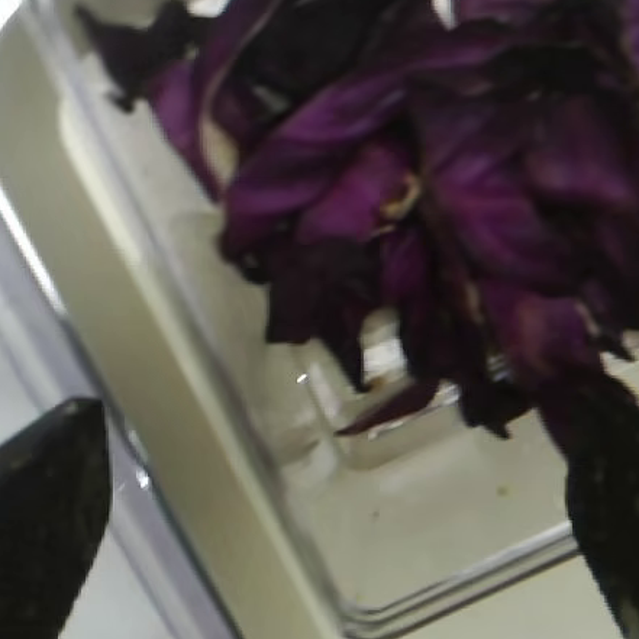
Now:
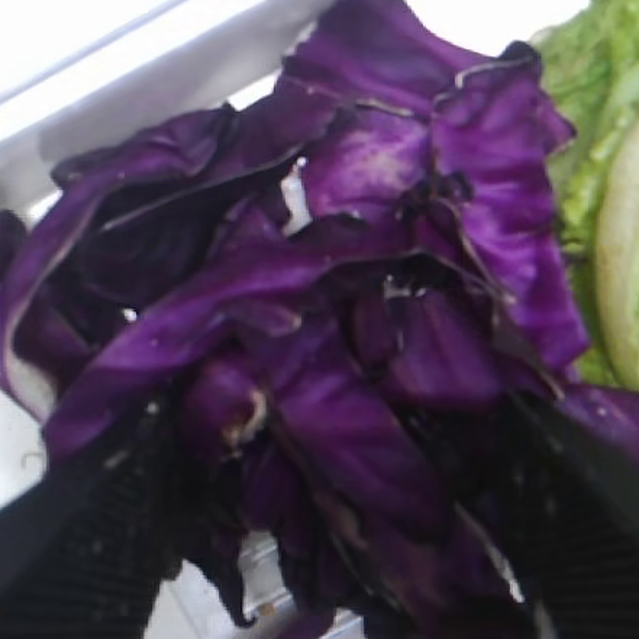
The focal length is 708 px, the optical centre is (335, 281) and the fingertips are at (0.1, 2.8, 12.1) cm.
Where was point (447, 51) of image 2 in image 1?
out of view
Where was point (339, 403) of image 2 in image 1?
[487, 183]
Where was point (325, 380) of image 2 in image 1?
[478, 160]
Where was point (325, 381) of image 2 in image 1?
[478, 162]
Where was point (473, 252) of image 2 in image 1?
[626, 49]
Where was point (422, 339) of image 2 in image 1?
[561, 133]
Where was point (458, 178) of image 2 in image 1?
out of view
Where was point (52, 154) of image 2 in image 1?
out of view
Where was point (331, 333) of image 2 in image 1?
[489, 117]
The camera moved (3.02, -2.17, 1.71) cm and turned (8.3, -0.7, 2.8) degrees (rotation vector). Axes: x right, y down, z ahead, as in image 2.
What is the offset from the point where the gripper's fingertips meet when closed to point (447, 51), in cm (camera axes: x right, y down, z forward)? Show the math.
Same point in image 1: out of view, so can't triangulate
Depth ≈ 13.1 cm
Right of the camera = (x - centre x) × depth / focal length = (447 - 335) × 13.1 / 708 = 2.1 cm
Down from the camera = (y - centre y) × depth / focal length = (51 - 281) × 13.1 / 708 = -4.3 cm
Offset = (right, down, depth) - fingertips = (2.1, -4.3, 13.1) - (0.1, 2.8, 12.1) = (2.0, -7.1, 1.0) cm
Would closing now pinch that exact spot? no
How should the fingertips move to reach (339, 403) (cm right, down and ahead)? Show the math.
Same point in image 1: (487, 183)
Lens distortion: small
Without the rotation = (487, 183) rotated by (-8.3, 0.7, -2.8) degrees = (492, 279)
Parallax in x = 492 - 339 = 153 px
Pixels from centre = 492 - 335 = 157 px
Depth = (focal length × move right - pixels from centre × move ahead) / parallax = (708 × 3.02 - 157 × 1.71) / 153 = (2138.16 - 268.47) / 153 = 1869.69 / 153 = 12.2 cm
Right of the camera = (x - centre x) × depth / focal length = (339 - 335) × 12.2 / 708 = 0.1 cm
Down from the camera = (y - centre y) × depth / focal length = (403 - 281) × 12.2 / 708 = 2.1 cm
Offset = (right, down, depth) - fingertips = (0.1, 2.1, 12.2) - (0.1, 2.8, 12.1) = (0.0, -0.7, 0.1) cm
Would closing now pinch that exact spot? yes
